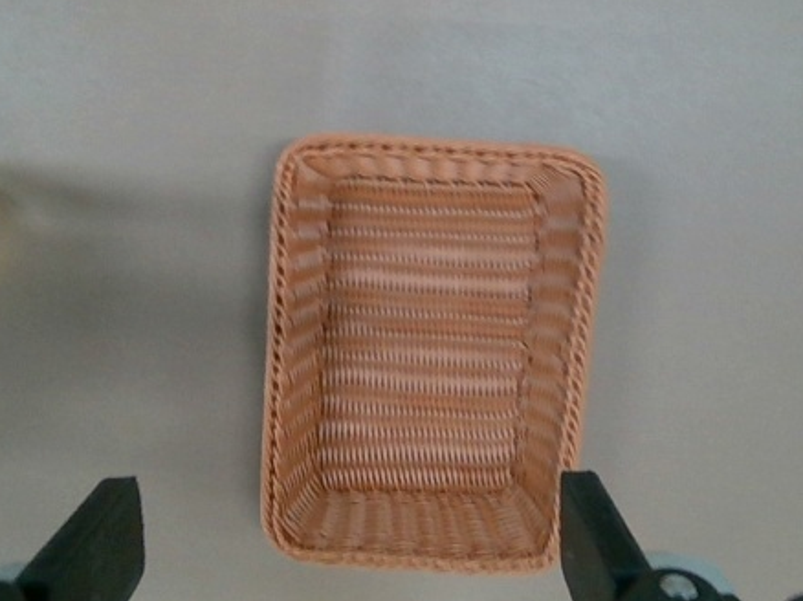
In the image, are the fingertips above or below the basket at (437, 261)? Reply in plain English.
The fingertips appear below the basket at (437, 261) in the image.
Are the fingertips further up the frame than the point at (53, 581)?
Yes.
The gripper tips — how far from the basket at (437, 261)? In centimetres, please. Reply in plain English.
Roughly 41.9 cm.
